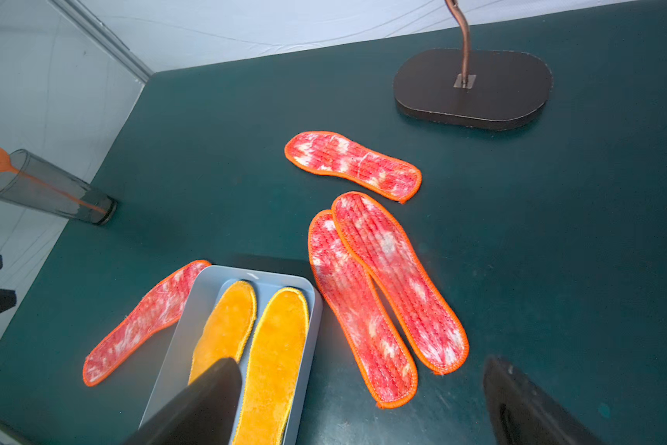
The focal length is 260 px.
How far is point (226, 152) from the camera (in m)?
0.509
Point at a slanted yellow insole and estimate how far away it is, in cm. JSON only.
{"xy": [227, 331], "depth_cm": 34.8}
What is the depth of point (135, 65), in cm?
66.6
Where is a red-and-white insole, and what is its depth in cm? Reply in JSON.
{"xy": [374, 237], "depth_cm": 34.8}
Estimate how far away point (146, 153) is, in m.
0.583
